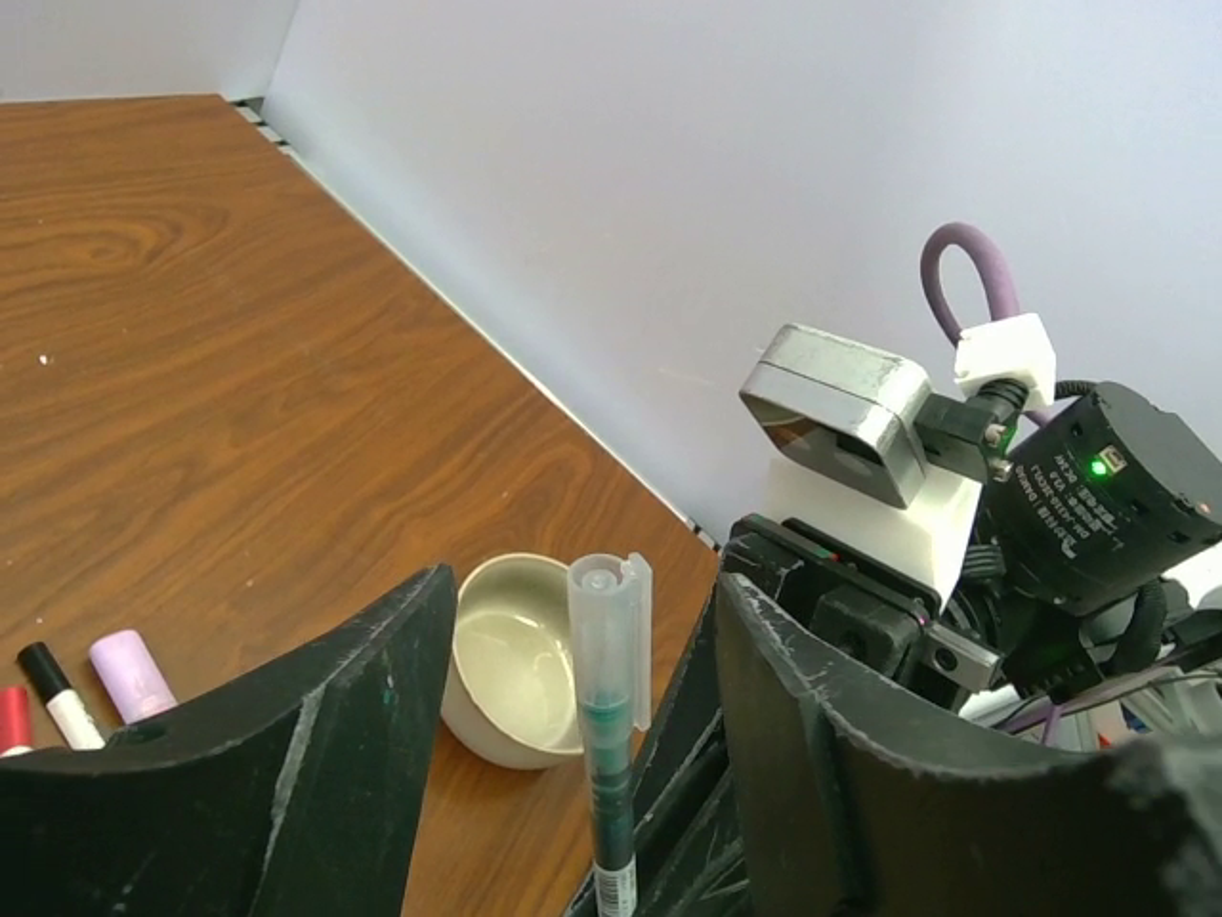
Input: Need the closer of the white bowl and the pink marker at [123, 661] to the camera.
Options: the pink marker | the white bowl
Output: the pink marker
